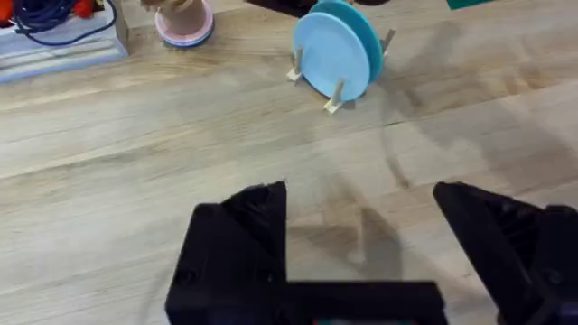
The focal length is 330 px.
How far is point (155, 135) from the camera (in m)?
0.429
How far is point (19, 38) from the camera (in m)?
0.415
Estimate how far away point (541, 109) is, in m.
0.466
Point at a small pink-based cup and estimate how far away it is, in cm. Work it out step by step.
Location: (185, 23)
Opposite edges: (159, 35), (211, 14)
Apparent span = √((211 − 159)² + (35 − 14)²) = 56 px
Physical span ≈ 7.8 cm
Depth = focal length × physical span ÷ apparent span = 330 × 7.8 ÷ 56 = 46.0 cm
